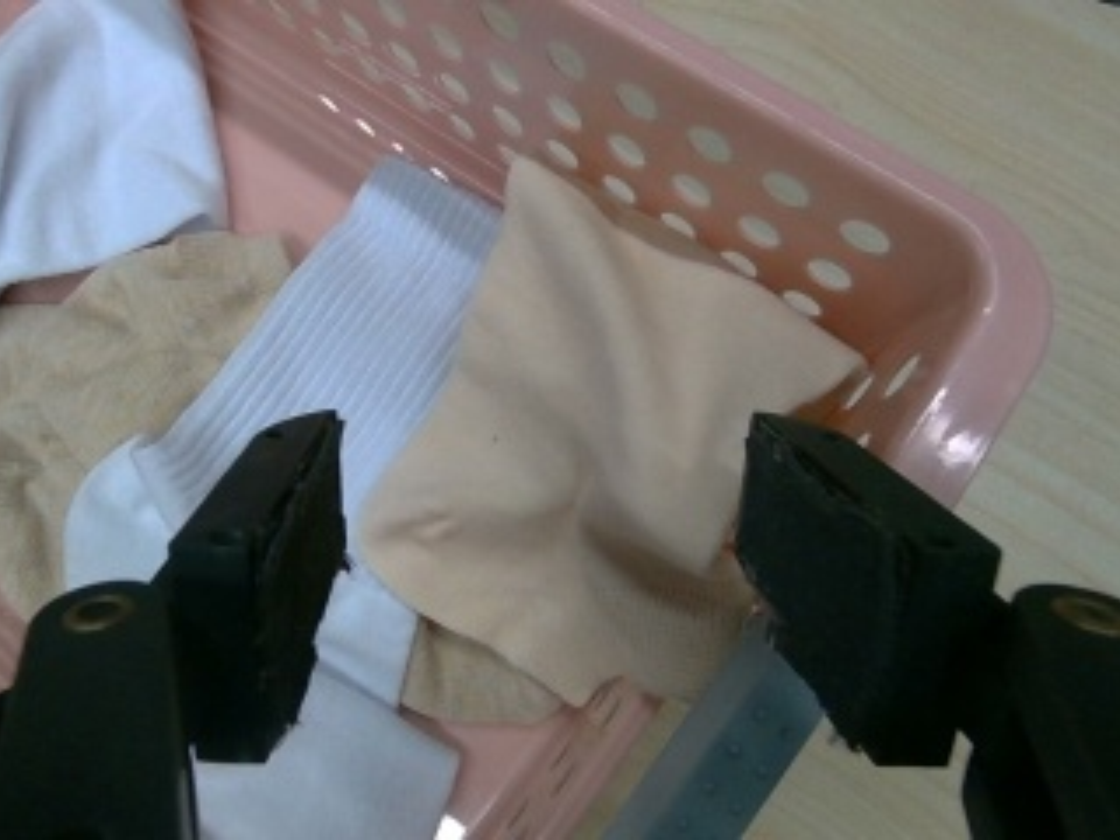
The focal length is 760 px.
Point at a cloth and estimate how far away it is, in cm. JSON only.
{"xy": [610, 456], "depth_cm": 13.2}
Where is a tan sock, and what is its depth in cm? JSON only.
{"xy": [68, 421], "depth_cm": 18.5}
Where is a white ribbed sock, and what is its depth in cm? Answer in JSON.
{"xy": [313, 369], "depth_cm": 18.4}
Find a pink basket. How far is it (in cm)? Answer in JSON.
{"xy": [957, 264], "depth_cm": 11.2}
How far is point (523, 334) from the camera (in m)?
0.154
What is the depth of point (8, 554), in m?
0.186
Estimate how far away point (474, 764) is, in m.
0.182
